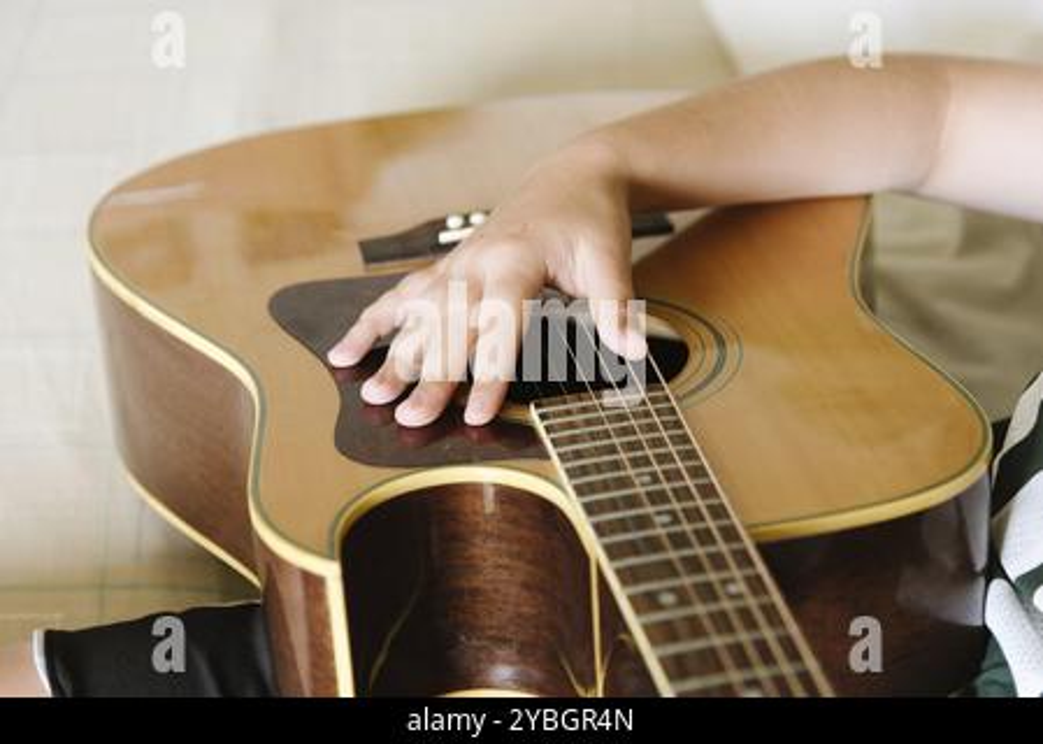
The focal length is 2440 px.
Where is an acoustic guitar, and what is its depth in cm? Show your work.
Position in the image: (579, 477)
Edge pixels: (98, 303), (983, 568)
Apparent size = sqrt((983 - 98)^2 + (568 - 303)^2) = 924 px
Actual size: about 38.8 cm
Distance from the camera = focal length * actual size / apparent size = 2440 * 38.8 / 924 = 102.5 cm
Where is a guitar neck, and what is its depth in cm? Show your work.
Position in the image: (674, 549)
Edge pixels: (579, 394), (765, 694)
Apparent size = sqrt((765 - 579)^2 + (694 - 394)^2) = 353 px
Actual size: about 13.4 cm
Distance from the camera = focal length * actual size / apparent size = 2440 * 13.4 / 353 = 92.6 cm
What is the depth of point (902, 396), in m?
1.04
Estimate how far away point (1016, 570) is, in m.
1.02
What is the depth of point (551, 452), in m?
0.99
